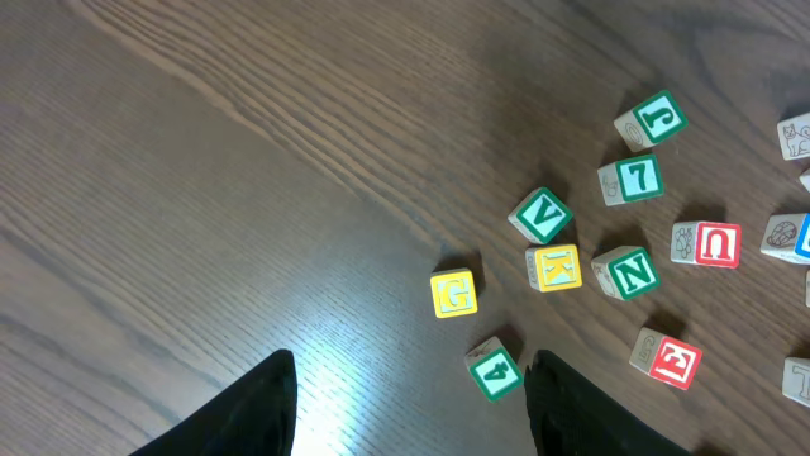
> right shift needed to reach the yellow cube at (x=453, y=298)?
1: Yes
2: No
1
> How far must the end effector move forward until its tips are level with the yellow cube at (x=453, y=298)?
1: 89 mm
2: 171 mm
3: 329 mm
2
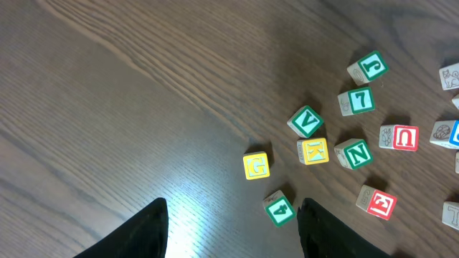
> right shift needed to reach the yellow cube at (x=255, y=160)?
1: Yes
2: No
1
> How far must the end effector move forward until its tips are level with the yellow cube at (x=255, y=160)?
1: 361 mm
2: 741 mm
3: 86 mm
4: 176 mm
4
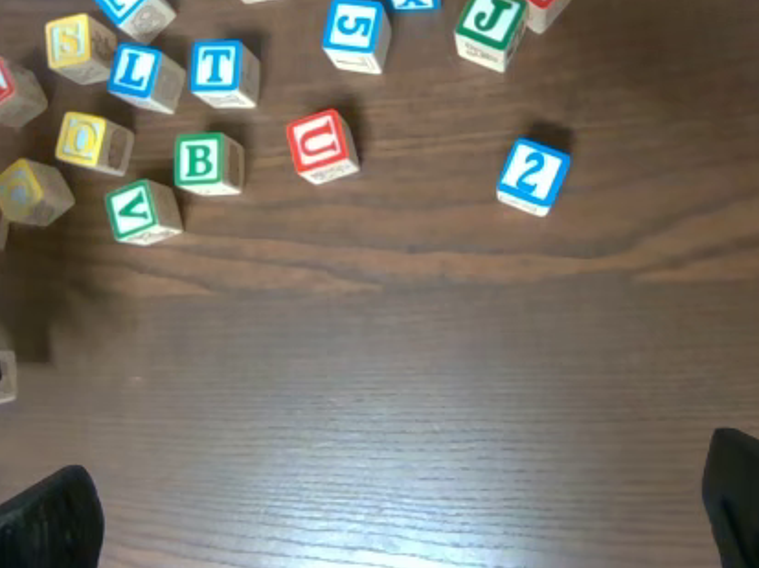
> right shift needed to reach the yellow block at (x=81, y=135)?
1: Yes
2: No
2
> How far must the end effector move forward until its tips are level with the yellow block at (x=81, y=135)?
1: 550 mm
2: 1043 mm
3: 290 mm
3
